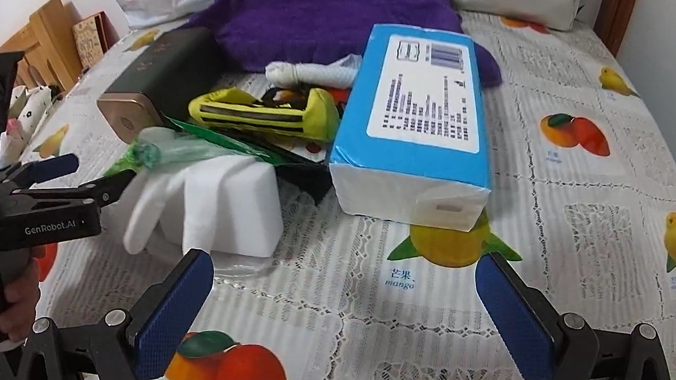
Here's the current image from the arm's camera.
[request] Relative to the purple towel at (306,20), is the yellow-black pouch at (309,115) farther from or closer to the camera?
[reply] closer
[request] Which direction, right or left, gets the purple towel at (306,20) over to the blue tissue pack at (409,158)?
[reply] right
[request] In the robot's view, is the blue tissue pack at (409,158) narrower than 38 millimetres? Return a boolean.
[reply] false
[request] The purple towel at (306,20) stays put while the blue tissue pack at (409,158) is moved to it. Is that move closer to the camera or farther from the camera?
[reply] farther
